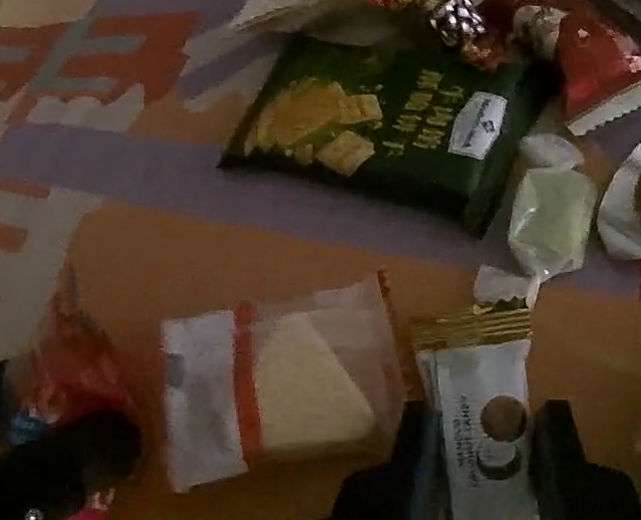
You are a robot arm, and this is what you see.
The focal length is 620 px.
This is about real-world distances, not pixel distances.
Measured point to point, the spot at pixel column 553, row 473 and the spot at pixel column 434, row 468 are 2 centimetres apart.
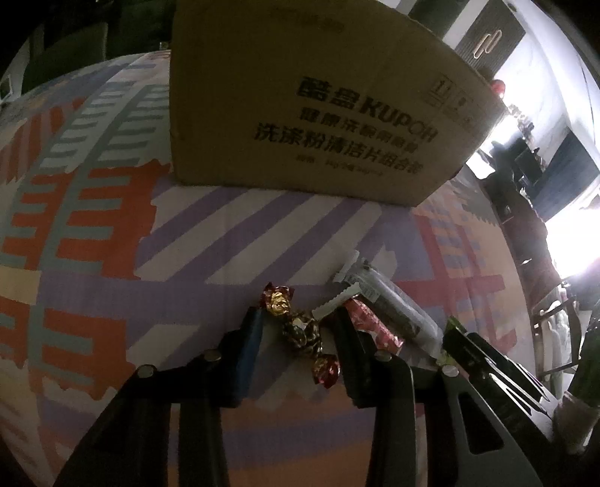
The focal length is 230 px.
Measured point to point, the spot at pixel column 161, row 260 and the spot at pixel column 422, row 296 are 20 centimetres apart.
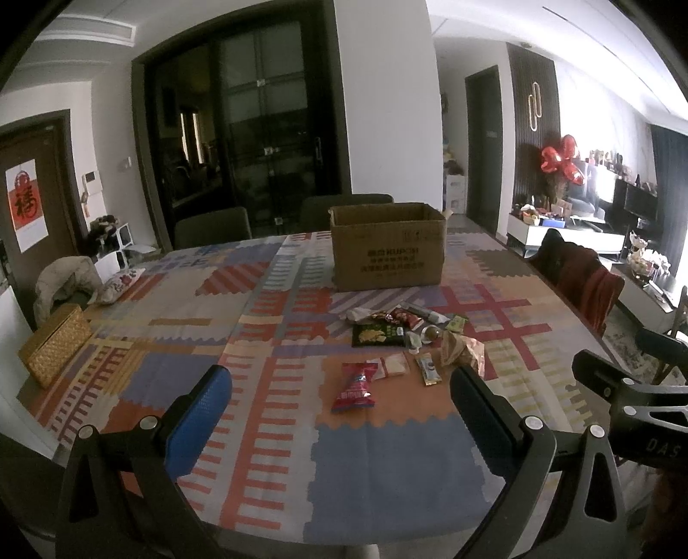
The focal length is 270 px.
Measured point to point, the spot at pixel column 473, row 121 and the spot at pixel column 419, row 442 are 395 centimetres apart.
